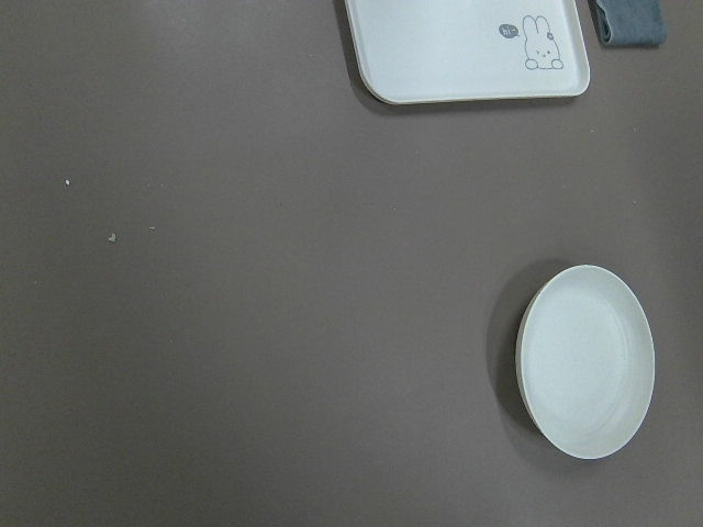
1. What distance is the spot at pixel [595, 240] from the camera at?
0.591 m
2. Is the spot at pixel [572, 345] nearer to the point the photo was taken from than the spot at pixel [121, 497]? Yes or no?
no
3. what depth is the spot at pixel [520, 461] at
0.510 m
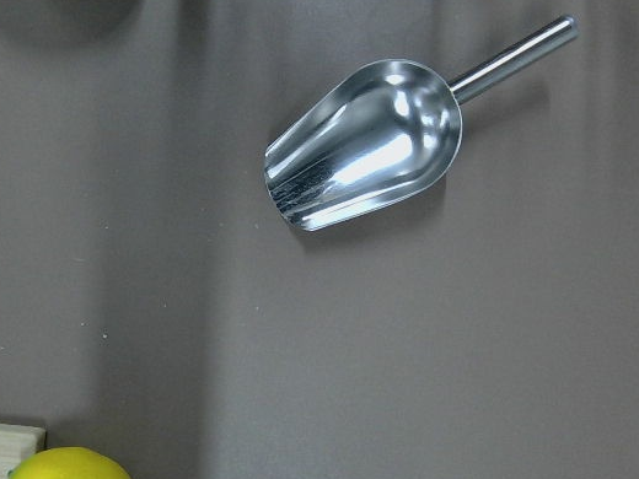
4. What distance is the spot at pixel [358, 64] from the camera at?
0.448 m
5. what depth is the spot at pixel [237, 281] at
0.434 m
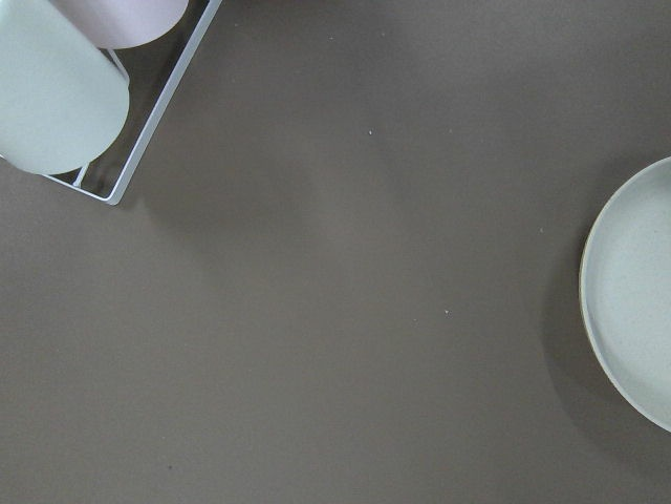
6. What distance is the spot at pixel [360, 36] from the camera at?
0.365 m
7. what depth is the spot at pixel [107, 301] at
0.331 m
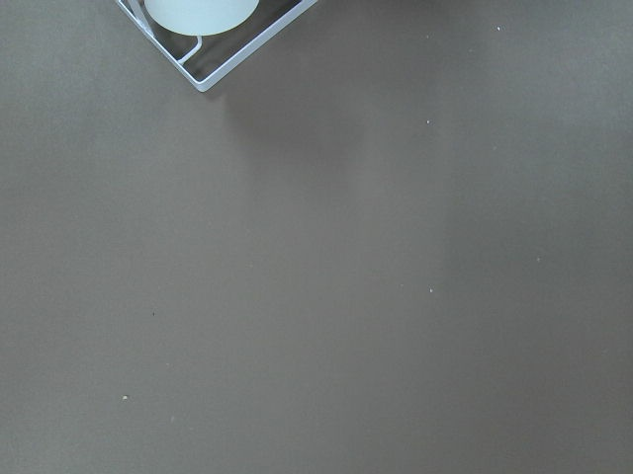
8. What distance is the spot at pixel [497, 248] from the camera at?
0.371 m
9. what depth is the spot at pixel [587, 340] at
0.363 m
